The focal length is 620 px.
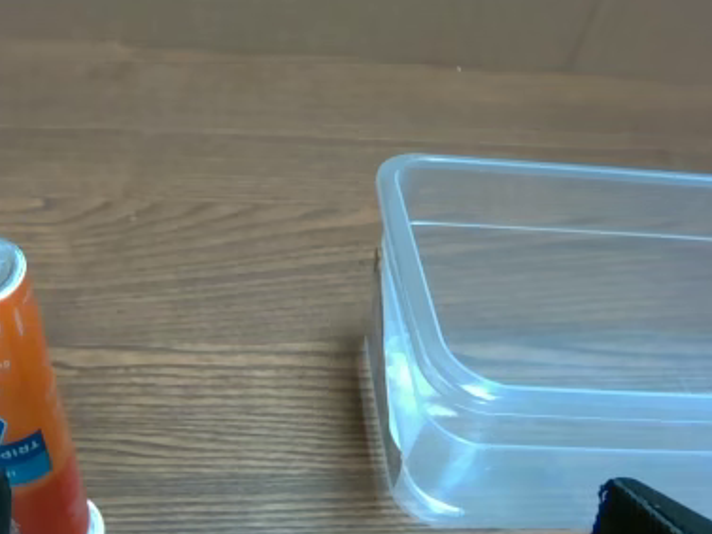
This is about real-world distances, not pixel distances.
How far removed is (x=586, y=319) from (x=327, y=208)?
169 millimetres

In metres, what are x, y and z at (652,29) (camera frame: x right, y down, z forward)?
(0.290, -0.234, 0.635)

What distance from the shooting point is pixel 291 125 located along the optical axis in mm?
480

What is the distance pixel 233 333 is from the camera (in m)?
0.308

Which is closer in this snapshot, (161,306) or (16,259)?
(16,259)

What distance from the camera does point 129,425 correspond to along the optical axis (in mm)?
256

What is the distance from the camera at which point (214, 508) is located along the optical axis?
23.6 centimetres

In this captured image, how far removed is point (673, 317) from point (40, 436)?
1.062 feet

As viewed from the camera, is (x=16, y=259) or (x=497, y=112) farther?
(x=497, y=112)

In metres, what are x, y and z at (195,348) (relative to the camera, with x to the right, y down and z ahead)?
(-0.080, 0.040, 0.296)

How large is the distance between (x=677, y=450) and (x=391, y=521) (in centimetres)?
10.7

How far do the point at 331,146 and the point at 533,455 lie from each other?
31.2cm

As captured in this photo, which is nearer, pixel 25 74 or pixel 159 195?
pixel 159 195

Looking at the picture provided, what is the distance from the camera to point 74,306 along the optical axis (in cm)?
30.2

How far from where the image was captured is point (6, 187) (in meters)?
0.365

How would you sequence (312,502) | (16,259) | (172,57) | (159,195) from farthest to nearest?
(172,57), (159,195), (312,502), (16,259)

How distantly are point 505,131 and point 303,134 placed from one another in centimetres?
17.5

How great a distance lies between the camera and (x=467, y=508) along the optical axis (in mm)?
239

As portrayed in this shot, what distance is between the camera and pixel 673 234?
12.14 inches

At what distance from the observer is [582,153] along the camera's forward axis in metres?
0.521

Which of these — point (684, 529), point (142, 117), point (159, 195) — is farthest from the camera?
point (142, 117)

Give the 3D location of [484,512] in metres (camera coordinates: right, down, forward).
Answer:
(0.050, 0.096, 0.242)

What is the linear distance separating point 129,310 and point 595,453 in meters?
0.223
